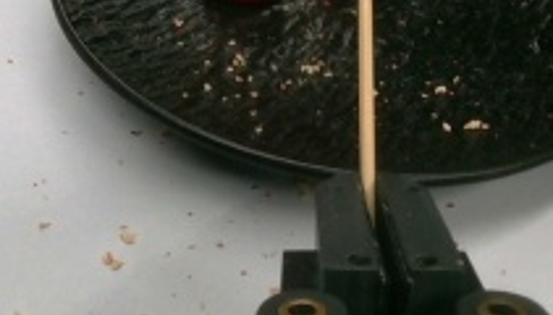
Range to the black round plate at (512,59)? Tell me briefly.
20.0 cm.

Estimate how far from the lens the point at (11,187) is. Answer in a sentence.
It's about 16.2 cm away.

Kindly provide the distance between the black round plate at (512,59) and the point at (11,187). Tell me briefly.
~16.8 cm

